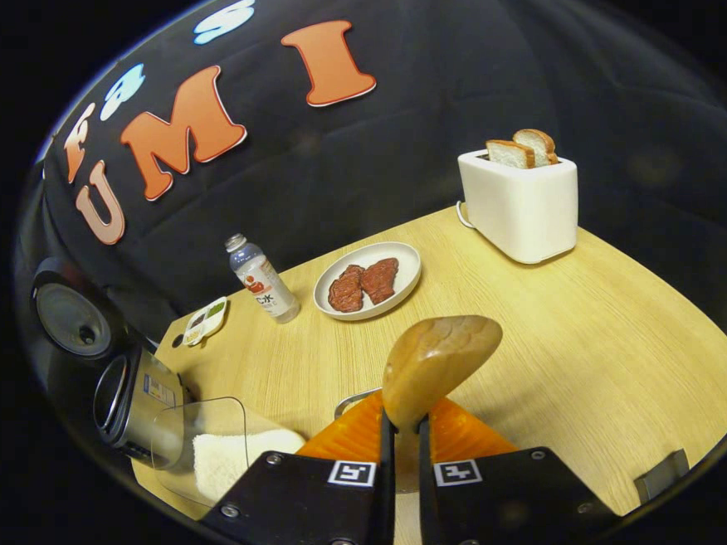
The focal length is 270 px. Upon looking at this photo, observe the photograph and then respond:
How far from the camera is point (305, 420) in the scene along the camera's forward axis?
0.280m

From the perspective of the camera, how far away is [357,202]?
631 millimetres

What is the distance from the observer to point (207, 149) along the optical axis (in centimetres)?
50.9

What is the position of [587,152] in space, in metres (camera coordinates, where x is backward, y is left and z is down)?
(-0.440, -0.569, -0.368)

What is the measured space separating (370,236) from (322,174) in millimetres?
217

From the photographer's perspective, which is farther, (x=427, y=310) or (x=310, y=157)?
(x=310, y=157)

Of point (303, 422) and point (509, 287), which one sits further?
point (509, 287)

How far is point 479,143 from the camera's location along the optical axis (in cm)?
55.1

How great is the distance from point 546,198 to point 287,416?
0.459m

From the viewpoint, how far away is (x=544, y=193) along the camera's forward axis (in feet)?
0.846

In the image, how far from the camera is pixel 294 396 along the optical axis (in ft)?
1.052

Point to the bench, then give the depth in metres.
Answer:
(574, 334), 0.219 metres

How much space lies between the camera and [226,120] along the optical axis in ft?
1.560

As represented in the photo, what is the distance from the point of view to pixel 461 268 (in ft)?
1.328

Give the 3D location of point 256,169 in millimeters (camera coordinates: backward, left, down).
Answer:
(-562, 267, -276)

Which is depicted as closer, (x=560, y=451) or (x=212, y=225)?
(x=560, y=451)

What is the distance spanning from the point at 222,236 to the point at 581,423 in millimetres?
815

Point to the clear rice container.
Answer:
[217,454]

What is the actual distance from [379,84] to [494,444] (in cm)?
68.4
